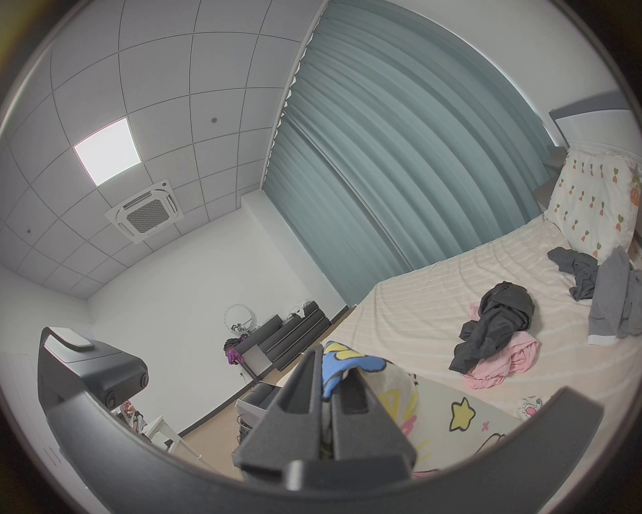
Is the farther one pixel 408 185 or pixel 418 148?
pixel 408 185

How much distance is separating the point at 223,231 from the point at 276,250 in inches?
44.37

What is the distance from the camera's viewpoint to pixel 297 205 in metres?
2.716

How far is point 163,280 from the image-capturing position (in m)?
2.357

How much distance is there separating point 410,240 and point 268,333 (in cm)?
235.7

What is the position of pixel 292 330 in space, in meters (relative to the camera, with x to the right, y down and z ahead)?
(-0.461, 1.176, 2.667)

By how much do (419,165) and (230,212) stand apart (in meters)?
3.298

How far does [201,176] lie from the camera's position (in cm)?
197.8

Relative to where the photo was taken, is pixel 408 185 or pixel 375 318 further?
pixel 408 185

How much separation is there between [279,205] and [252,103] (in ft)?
5.930

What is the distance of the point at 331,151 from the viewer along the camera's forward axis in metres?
1.736

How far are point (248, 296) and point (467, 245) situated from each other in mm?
3109

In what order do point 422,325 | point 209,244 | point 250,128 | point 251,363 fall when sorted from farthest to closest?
point 209,244
point 251,363
point 250,128
point 422,325

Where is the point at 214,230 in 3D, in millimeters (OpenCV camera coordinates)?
(-2040, -525, 2972)

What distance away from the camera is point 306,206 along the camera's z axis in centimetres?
255.2

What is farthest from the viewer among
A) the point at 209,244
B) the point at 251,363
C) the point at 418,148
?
the point at 209,244

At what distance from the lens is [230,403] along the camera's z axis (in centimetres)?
213.3

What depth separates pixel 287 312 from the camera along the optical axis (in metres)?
2.990

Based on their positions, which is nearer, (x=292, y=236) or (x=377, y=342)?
(x=377, y=342)

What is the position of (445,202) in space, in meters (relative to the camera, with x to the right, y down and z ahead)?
(1.031, -0.457, 1.206)

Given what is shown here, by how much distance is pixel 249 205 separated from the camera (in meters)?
3.088

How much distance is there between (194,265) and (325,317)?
2511 millimetres

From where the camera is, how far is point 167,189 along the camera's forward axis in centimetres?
170.2
